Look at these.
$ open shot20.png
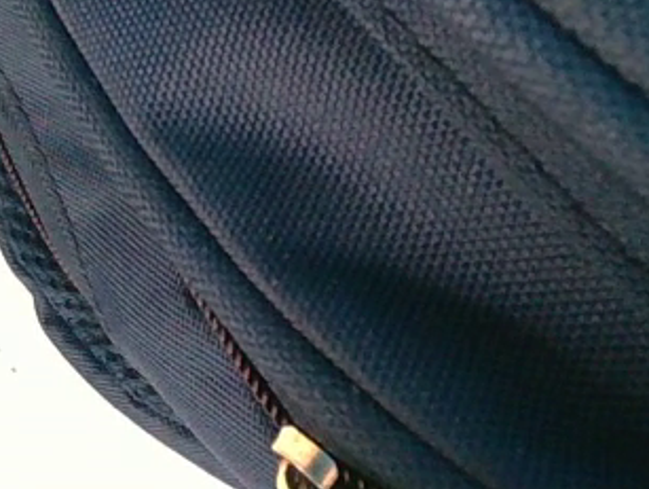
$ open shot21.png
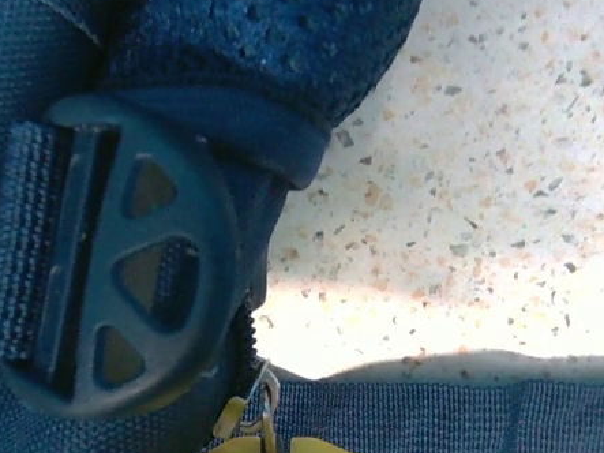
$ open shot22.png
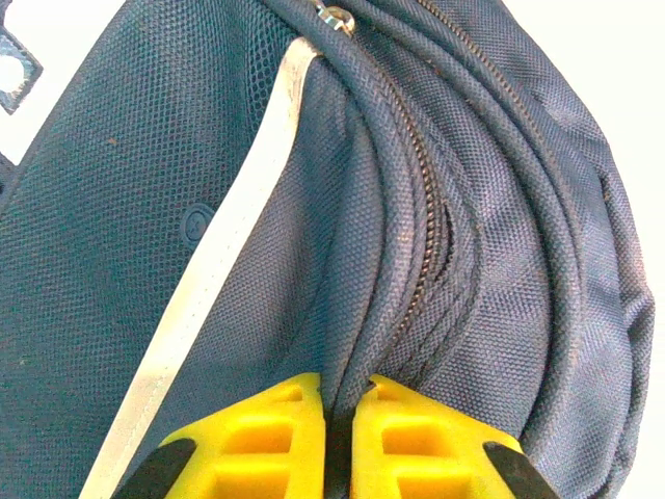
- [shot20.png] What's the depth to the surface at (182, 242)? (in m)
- approximately 0.08 m
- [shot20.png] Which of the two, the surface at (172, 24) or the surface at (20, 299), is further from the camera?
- the surface at (20, 299)
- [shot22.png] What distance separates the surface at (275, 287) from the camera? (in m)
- approximately 0.11 m
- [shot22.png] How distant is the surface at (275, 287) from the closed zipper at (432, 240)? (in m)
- approximately 0.04 m
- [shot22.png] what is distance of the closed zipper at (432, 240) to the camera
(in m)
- approximately 0.09 m
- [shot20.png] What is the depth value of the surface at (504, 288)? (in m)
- approximately 0.07 m
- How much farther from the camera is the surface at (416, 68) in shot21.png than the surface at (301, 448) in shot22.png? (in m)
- 0.07 m
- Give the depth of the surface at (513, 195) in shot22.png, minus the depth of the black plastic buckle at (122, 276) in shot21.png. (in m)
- 0.03 m
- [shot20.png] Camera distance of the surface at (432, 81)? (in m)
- approximately 0.07 m
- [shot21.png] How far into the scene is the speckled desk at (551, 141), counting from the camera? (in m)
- approximately 0.13 m
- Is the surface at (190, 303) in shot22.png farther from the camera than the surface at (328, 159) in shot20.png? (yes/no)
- yes
